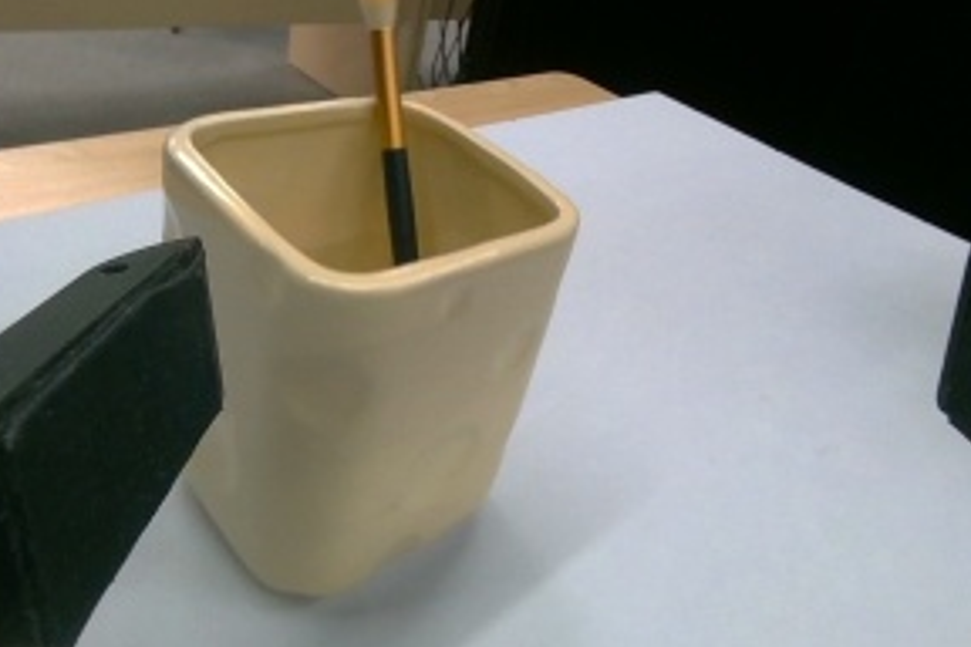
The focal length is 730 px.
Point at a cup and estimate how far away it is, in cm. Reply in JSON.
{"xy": [362, 358], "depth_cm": 15.2}
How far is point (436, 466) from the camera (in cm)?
19.3
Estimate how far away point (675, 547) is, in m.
0.246
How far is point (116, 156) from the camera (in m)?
0.409
